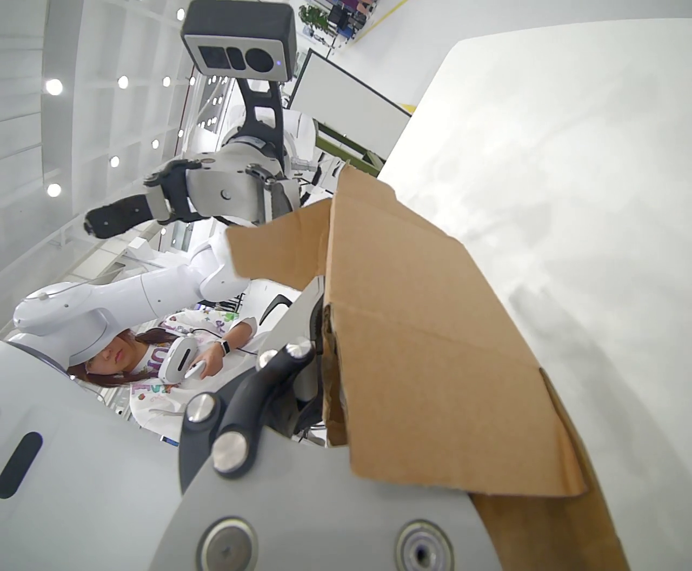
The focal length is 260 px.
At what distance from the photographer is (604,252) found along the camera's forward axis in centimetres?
17.3

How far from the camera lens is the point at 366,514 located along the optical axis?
4.7cm

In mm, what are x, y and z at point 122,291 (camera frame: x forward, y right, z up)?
(447, -388, -38)

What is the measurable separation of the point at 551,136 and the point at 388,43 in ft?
10.94

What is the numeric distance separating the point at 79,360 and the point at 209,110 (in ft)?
22.82

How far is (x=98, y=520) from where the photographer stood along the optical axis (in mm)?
266

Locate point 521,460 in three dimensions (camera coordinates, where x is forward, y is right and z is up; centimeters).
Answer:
(6.1, 4.8, -5.0)

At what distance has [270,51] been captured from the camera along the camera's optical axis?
15.1cm

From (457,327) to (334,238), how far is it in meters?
0.06

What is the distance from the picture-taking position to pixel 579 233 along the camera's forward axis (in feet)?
0.63

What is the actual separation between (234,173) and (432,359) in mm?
182

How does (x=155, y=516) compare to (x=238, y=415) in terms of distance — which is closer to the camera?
(x=238, y=415)

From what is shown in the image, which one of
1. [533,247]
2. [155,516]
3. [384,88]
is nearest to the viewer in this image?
[533,247]

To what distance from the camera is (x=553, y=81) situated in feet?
0.80

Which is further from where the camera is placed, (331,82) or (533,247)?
(331,82)

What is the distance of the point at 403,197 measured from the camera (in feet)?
1.51

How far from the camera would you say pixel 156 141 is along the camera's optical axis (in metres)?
5.52

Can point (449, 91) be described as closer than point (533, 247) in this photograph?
No

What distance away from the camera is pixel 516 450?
0.06m

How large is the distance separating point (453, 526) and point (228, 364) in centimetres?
95.7

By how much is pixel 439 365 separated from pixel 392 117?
1627mm

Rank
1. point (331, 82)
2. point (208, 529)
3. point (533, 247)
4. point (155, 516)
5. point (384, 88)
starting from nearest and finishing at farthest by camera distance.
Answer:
point (208, 529)
point (533, 247)
point (155, 516)
point (331, 82)
point (384, 88)

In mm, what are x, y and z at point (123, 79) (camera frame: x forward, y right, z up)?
(4017, -3618, 3209)
